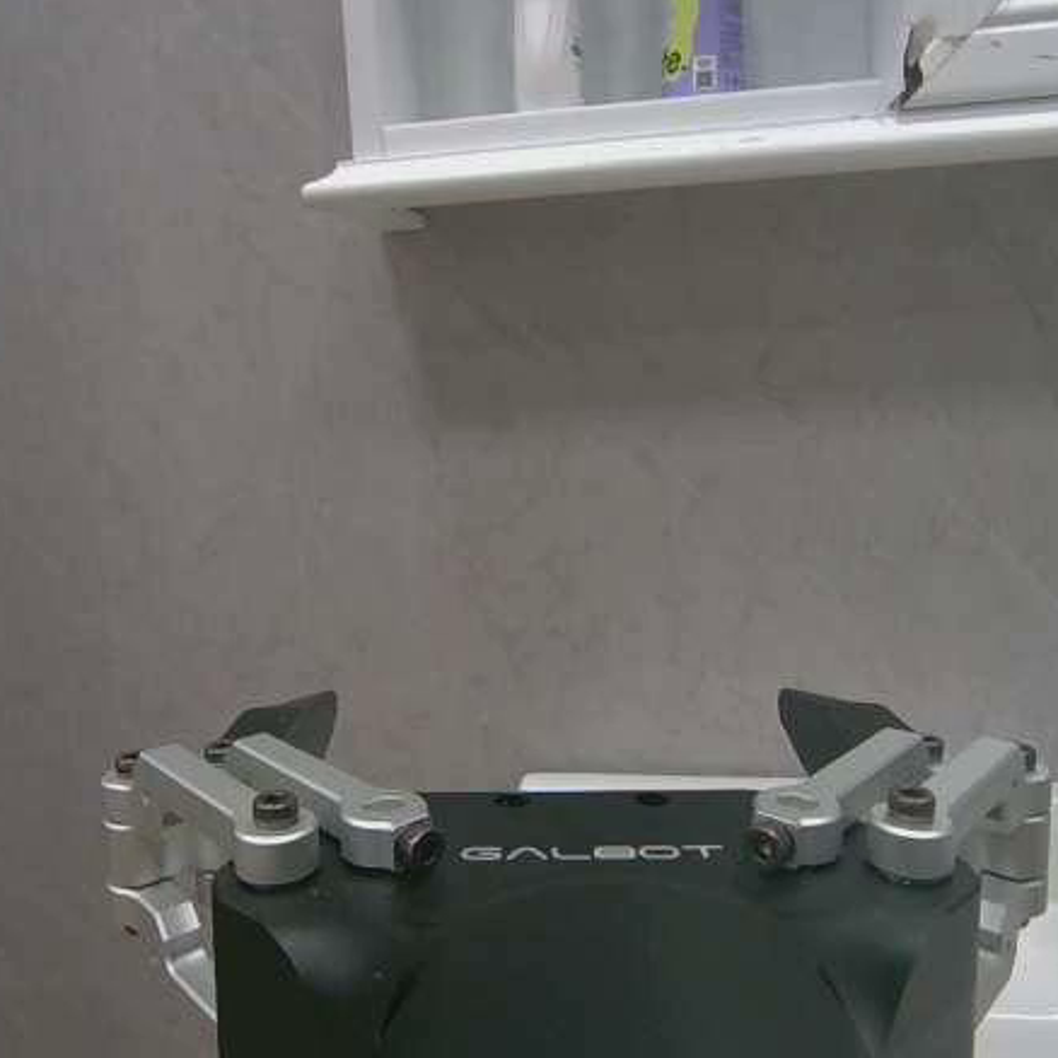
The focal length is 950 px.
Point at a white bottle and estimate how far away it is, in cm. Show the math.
Position in the image: (537, 54)
Edges: (516, 4), (579, 4)
Size in the image = 579 - 516 = 63 px
True size ~ 3.3 cm
Depth = focal length * true size / size in the image = 950 * 3.3 / 63 = 49.8 cm
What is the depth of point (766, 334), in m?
0.565
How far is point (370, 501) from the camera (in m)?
0.627
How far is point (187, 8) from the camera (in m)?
0.597
